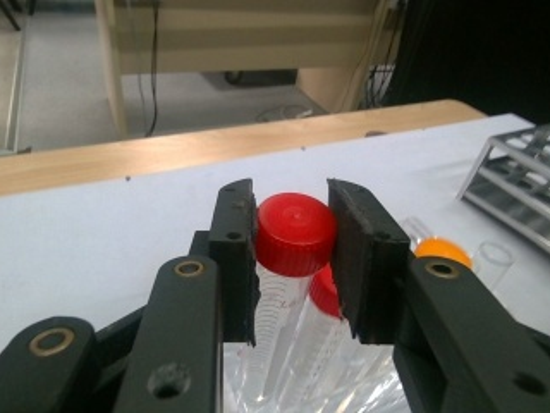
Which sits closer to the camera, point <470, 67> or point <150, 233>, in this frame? Point <150, 233>.
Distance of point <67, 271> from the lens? 25.8 centimeters.
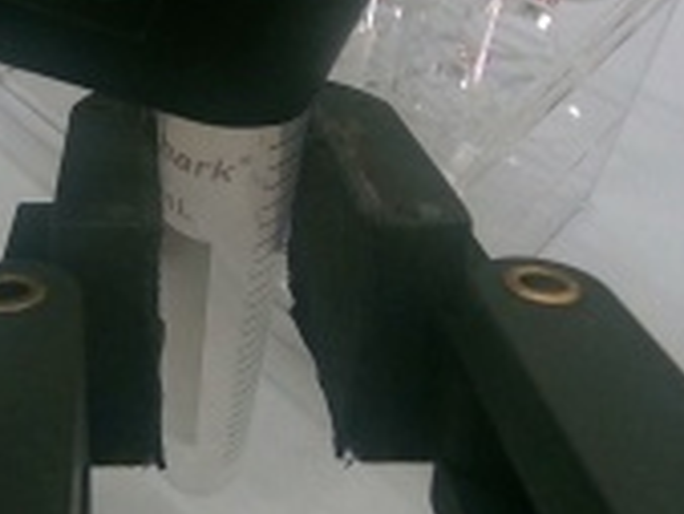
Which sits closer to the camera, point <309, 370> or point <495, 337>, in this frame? Point <495, 337>.
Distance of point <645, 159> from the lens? 25.4 centimeters.
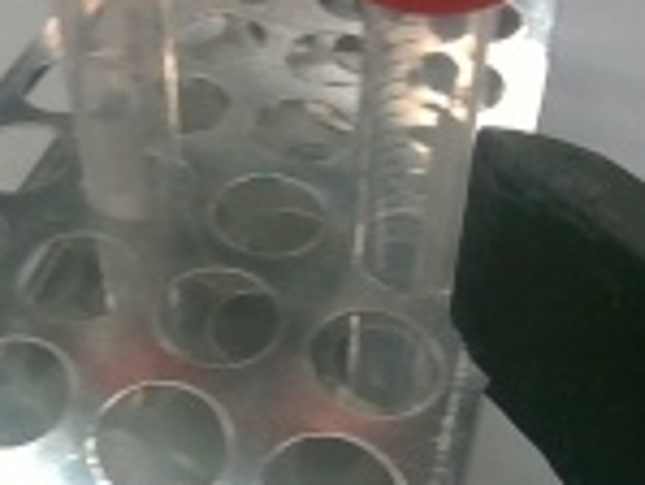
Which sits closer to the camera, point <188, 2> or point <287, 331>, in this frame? Point <287, 331>.
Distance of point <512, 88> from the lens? 19.1 centimeters.
